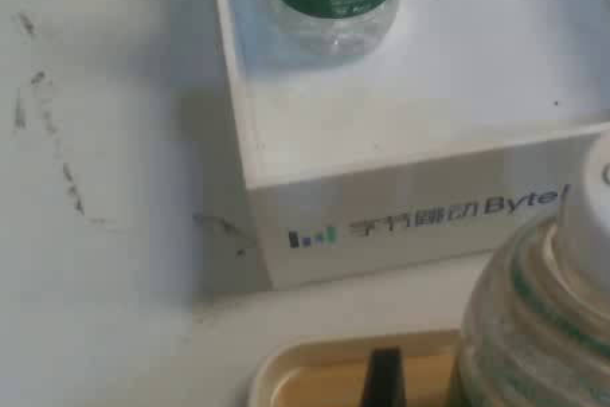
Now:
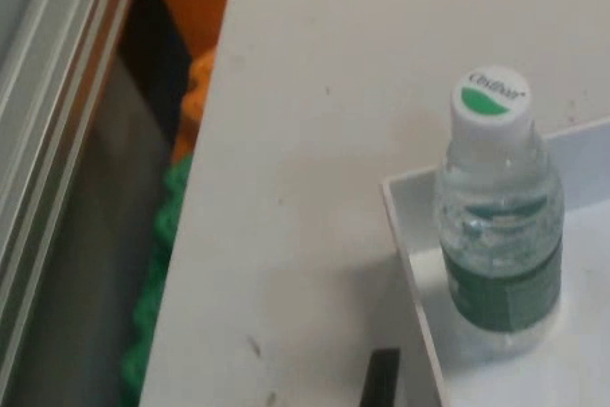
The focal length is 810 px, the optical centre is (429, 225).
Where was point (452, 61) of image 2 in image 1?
out of view
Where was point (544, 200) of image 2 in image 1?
out of view
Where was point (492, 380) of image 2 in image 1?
[307, 85]
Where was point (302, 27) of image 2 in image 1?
out of view
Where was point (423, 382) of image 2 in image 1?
[227, 78]
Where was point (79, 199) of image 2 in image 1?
out of view
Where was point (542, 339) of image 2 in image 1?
[371, 51]
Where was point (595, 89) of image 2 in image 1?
out of view
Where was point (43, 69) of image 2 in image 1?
out of view
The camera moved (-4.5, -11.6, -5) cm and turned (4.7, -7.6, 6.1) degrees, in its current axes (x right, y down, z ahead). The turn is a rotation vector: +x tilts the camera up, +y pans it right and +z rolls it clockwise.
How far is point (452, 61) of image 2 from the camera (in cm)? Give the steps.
In image 1: out of view, so can't triangulate
Depth ≈ 58.7 cm
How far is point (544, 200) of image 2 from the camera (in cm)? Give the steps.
In image 1: out of view, so can't triangulate
Depth ≈ 34.9 cm
